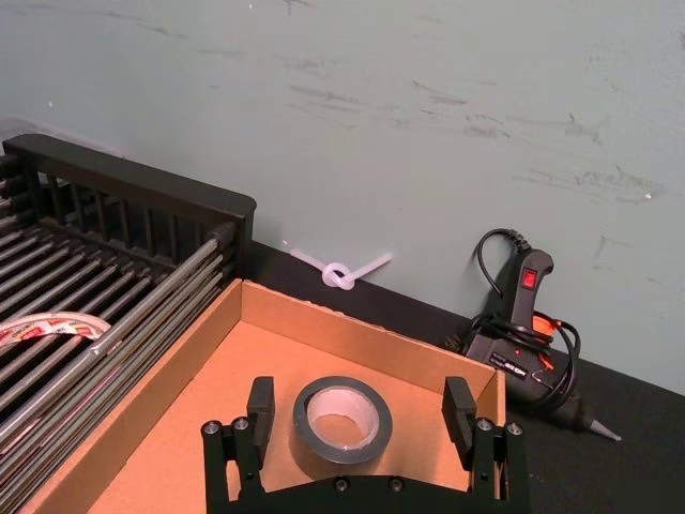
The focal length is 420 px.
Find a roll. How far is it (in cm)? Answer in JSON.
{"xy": [324, 454], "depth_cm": 22.7}
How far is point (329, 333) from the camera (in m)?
0.31
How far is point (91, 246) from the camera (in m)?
0.36
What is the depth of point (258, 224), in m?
0.42
